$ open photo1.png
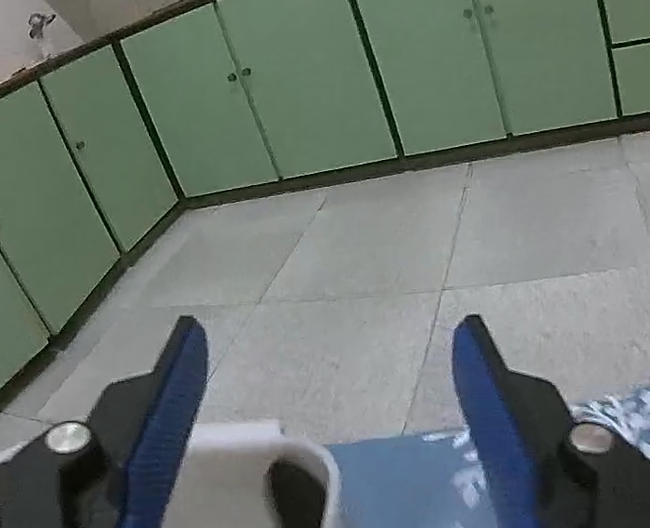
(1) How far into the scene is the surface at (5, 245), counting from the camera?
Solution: 4.7 feet
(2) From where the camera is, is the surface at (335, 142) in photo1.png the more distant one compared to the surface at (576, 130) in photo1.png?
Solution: yes
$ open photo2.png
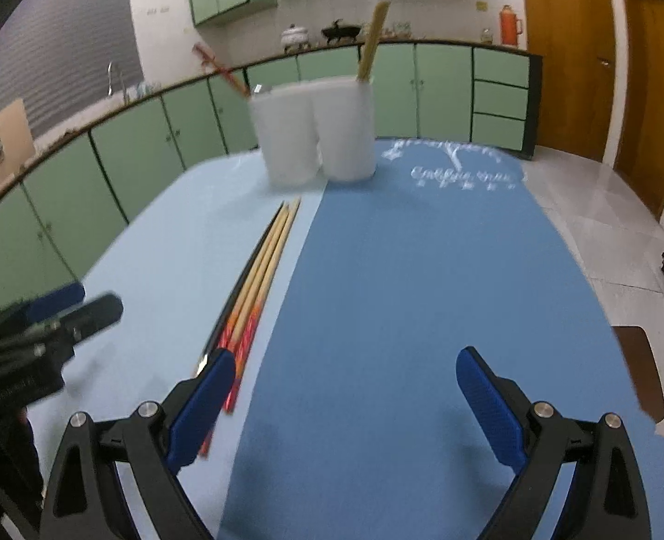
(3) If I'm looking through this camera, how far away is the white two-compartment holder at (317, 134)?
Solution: 1.0 feet
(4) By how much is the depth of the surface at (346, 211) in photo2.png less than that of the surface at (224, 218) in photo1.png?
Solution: 5.9 feet
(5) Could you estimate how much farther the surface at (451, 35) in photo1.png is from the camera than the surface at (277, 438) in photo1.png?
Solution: 4.6 feet
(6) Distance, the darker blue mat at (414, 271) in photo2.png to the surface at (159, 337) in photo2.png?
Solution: 0.7 feet
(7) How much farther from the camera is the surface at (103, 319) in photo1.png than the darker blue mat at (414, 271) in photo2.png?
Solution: 4.9 feet
